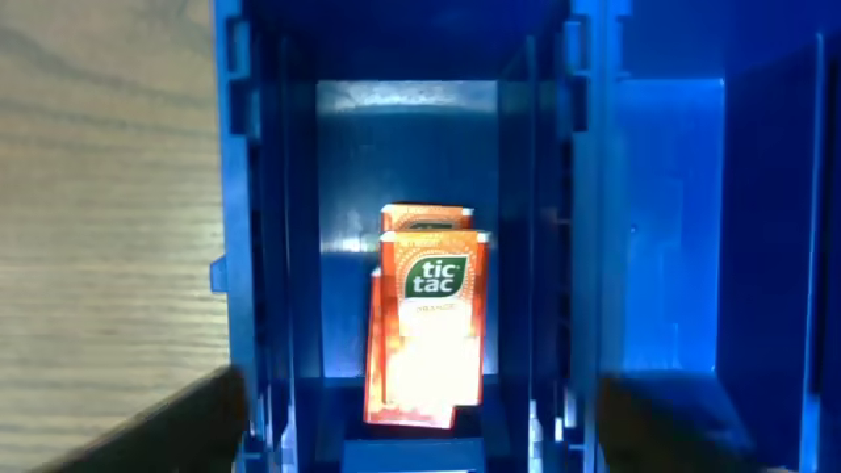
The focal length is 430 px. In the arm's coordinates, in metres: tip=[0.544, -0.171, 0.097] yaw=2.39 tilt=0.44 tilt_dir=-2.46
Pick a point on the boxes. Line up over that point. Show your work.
Boxes: at (421, 402)
Spot straight below the gripper: (405, 332)
Gap right in the picture: about 0.007 m
Gap up in the picture: about -0.028 m
Picture right, in the arm's axes = (cos(yaw), sin(yaw)) = (cos(2.39), sin(2.39)) = (-0.731, 0.683)
Picture up, in the arm's axes = (-sin(yaw), cos(yaw)) = (-0.683, -0.731)
Move = gap right * picture right + gap up * picture up = 0.007 * (-0.731, 0.683) + (-0.028) * (-0.683, -0.731) = (0.014, 0.025) m
Goal = tip + move = (0.544, -0.171) + (0.014, 0.025) = (0.558, -0.146) m
Length of the move = sqrt(0.014^2 + 0.025^2) = 0.029 m
Lined up to begin with (within 0.02 m)? 0.029 >= 0.02, so no
